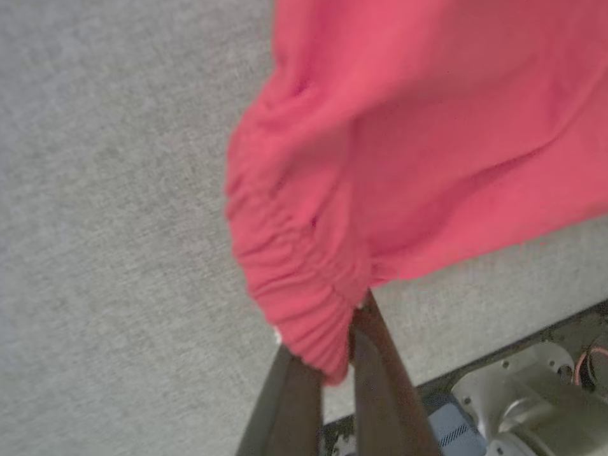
Find the depth of the point at (220, 395). Reply in plain English.
I'd estimate 0.117 m.
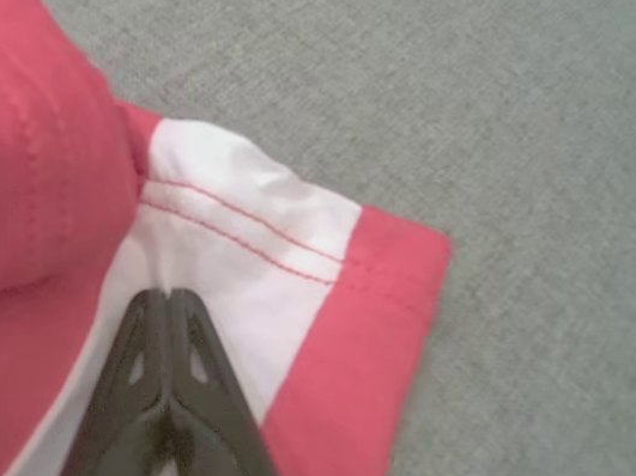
Find the depth of the point at (356, 254). Reply in plain English.
I'd estimate 0.116 m.
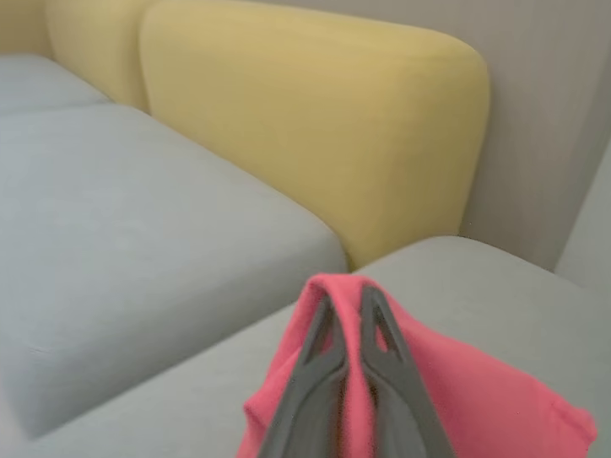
Find the depth of the point at (45, 34). Reply in plain English.
I'd estimate 2.364 m.
